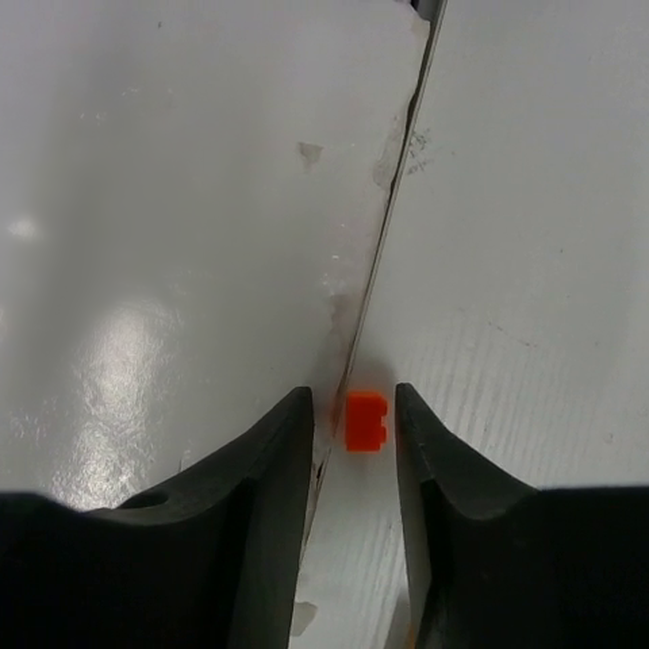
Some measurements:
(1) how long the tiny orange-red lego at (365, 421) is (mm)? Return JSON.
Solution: {"estimate_mm": 17}
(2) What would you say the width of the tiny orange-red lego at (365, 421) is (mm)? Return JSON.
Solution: {"estimate_mm": 11}
